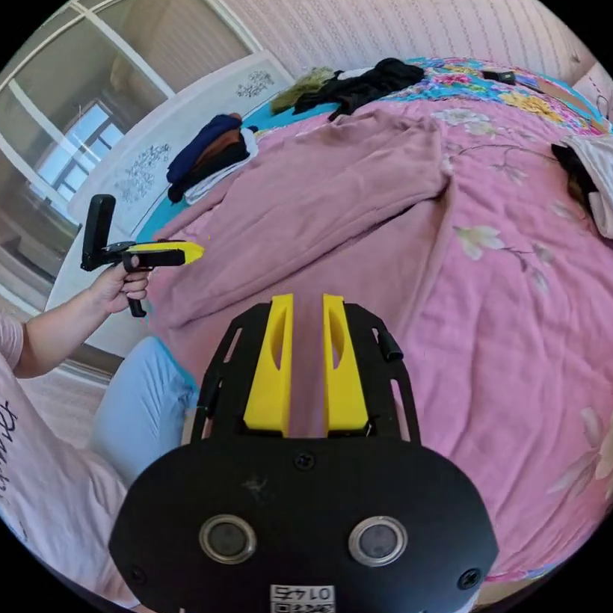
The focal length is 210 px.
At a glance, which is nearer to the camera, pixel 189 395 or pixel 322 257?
pixel 322 257

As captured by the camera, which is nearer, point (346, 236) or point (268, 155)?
point (346, 236)

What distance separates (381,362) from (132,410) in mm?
465

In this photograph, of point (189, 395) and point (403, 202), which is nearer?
point (403, 202)

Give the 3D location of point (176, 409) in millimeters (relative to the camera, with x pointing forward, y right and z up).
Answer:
(366, -271, -220)

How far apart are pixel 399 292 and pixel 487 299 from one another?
0.265 feet

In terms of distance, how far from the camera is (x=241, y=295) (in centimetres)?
28.0

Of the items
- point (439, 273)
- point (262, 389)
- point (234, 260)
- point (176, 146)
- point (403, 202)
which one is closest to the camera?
point (262, 389)

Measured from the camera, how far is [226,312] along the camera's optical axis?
0.285 m

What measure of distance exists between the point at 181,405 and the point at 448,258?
52.1 centimetres

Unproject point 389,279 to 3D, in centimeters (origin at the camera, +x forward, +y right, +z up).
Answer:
(18.9, 7.9, 2.4)

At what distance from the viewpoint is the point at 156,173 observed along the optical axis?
31.99 inches

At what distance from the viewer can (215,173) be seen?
0.540 meters

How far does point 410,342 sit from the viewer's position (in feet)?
0.530

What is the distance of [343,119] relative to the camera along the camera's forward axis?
360mm

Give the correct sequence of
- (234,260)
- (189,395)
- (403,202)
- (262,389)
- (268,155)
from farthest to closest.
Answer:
(268,155) → (189,395) → (234,260) → (403,202) → (262,389)

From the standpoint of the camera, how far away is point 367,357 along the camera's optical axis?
81 millimetres

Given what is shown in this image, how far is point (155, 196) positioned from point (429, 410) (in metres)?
1.337

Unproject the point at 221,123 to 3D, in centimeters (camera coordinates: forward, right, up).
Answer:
(47.5, -26.6, 57.2)

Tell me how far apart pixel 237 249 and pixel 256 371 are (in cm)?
29.6

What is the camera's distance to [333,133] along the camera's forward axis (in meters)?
0.353

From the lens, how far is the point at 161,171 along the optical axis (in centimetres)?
82.5

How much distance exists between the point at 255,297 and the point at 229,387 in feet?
0.690
